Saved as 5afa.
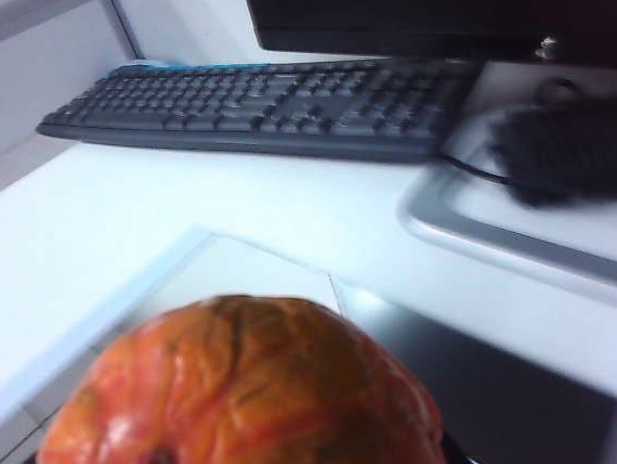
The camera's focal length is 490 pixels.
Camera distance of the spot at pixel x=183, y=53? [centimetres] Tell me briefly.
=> Around 70.3 centimetres.
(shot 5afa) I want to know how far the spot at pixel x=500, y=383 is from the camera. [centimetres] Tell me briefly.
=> 19.7 centimetres.
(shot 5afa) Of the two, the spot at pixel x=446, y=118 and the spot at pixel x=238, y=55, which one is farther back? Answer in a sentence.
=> That would be the spot at pixel x=238, y=55.
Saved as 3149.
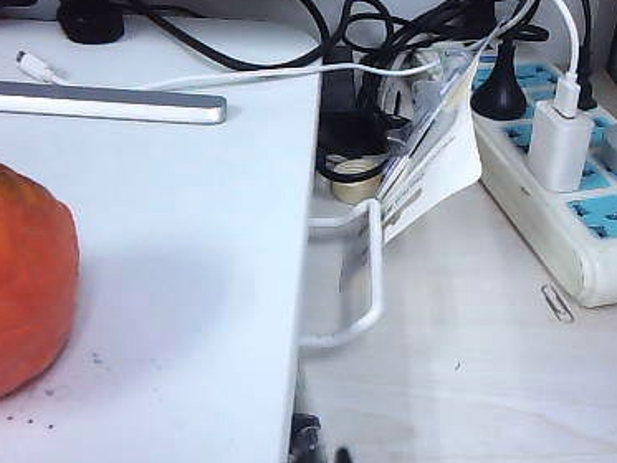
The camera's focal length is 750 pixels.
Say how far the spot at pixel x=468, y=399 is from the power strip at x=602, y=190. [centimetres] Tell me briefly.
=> Straight line: 14.8 centimetres.
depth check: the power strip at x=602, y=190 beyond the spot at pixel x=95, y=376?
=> yes
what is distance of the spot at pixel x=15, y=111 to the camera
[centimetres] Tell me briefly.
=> Looks like 41.3 centimetres.
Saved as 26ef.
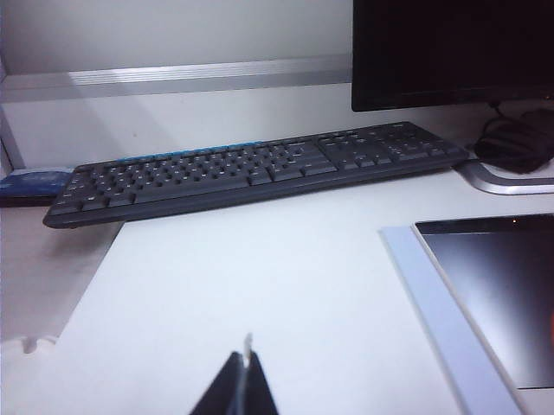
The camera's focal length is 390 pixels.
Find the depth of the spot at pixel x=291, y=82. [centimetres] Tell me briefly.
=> Roughly 55.3 centimetres.
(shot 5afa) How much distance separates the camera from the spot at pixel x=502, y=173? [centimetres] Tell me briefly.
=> 28.2 centimetres or so.
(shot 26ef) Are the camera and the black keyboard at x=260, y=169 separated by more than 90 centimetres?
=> no
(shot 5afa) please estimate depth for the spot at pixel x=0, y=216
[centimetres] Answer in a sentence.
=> It's 42.0 centimetres away.
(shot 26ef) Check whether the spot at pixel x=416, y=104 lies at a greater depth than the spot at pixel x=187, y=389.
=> yes
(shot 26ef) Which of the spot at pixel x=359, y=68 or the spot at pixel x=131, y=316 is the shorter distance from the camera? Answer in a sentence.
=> The nearer one is the spot at pixel x=131, y=316.
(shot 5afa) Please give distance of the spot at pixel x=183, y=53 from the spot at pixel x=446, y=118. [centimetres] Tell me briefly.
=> approx 49.5 centimetres
